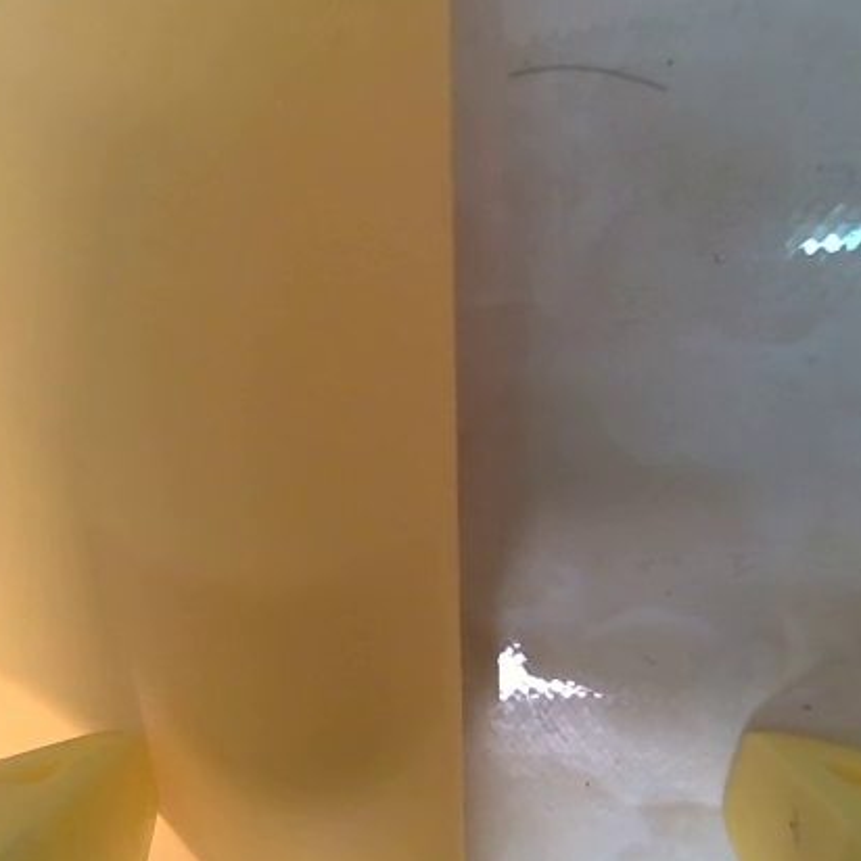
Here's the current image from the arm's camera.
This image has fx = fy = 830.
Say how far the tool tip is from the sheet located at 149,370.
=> 5.5 centimetres
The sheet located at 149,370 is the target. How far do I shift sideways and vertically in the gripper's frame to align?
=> left by 3.0 centimetres; up by 4.5 centimetres
